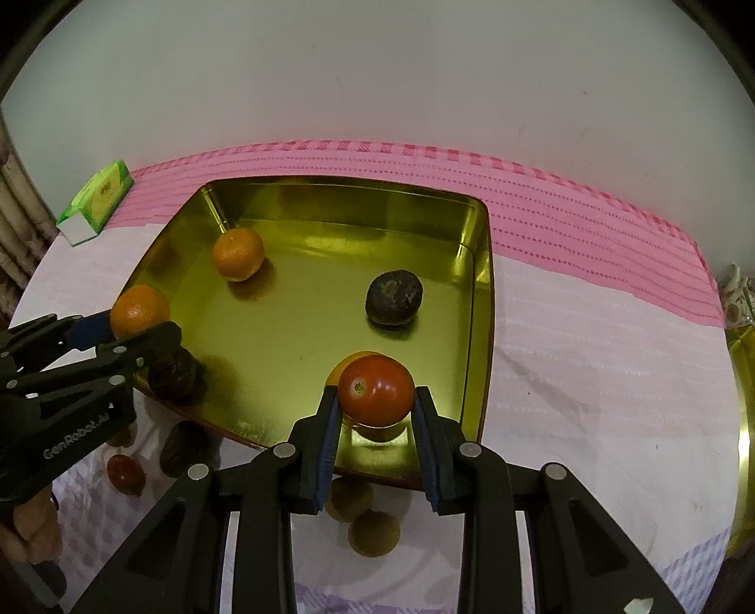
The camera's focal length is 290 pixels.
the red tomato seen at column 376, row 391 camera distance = 102 millimeters
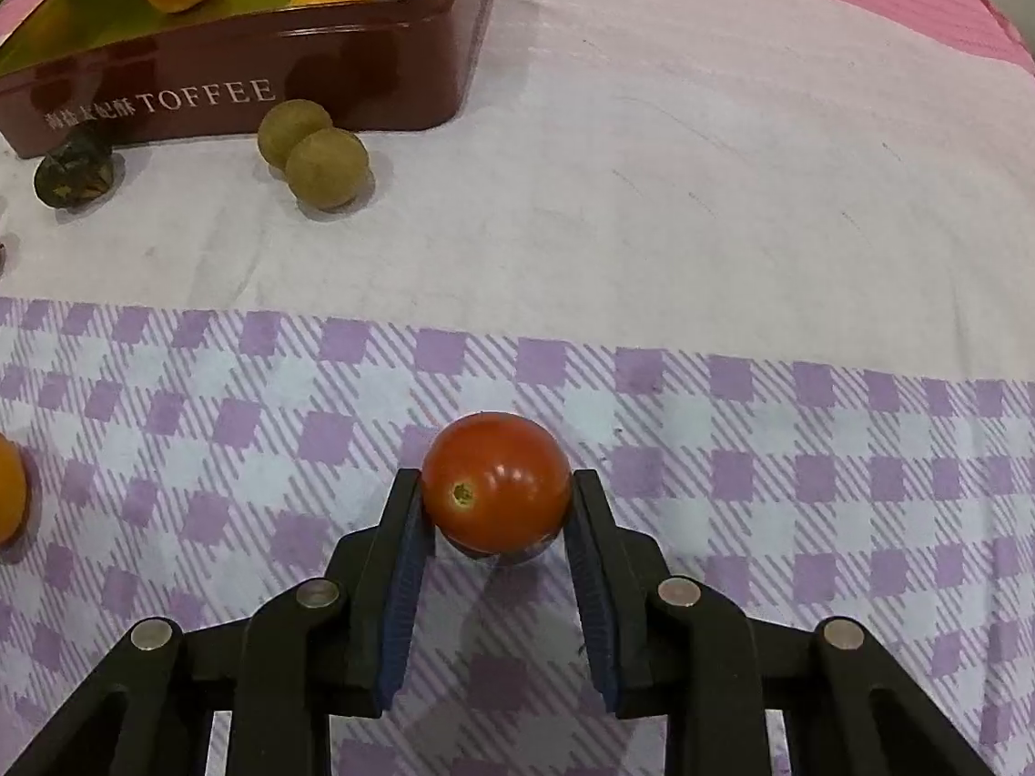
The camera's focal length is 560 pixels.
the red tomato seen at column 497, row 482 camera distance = 101 millimeters
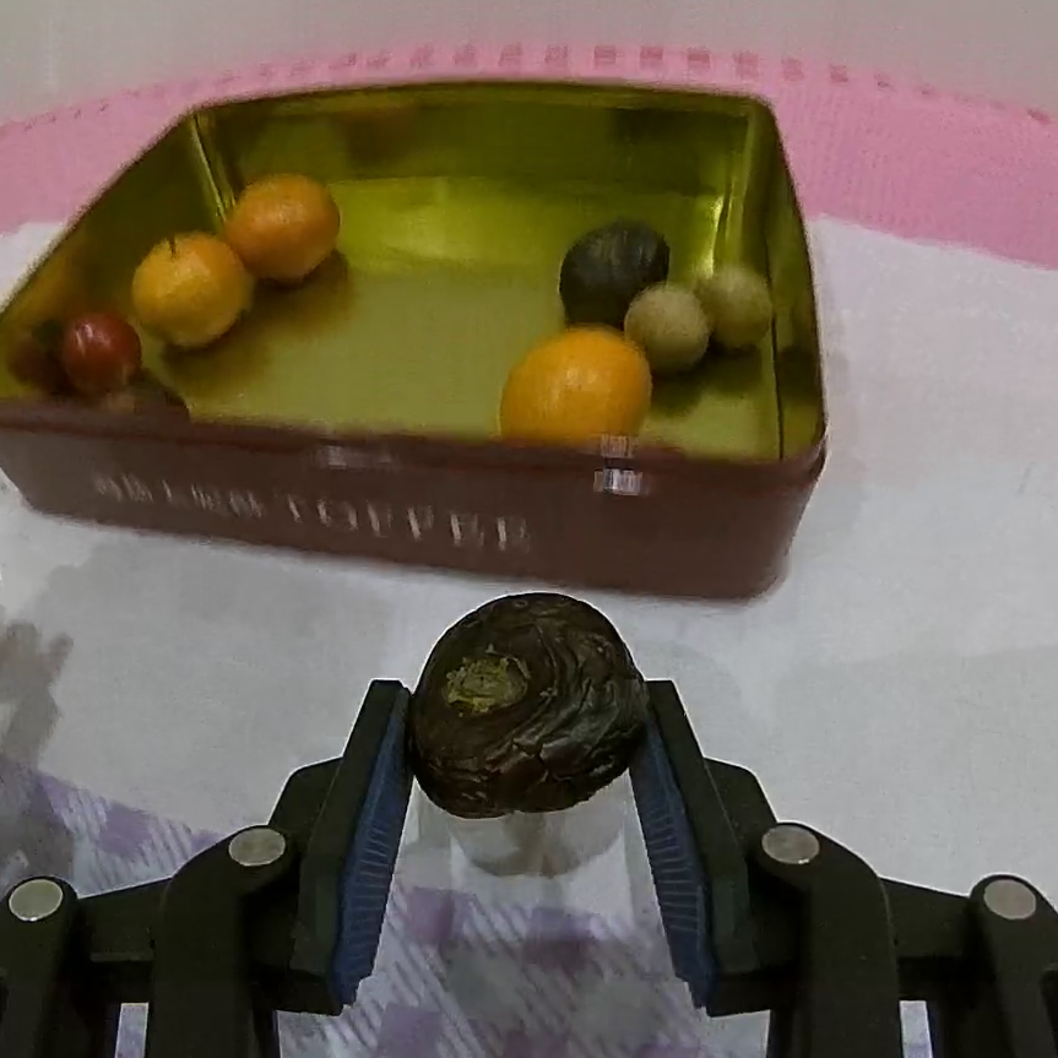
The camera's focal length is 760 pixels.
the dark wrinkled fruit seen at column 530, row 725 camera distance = 102 millimeters
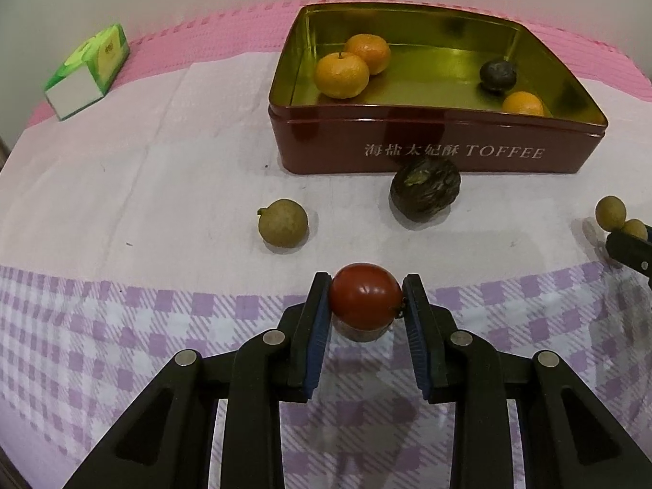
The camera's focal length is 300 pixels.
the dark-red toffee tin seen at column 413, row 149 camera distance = 168 millimeters
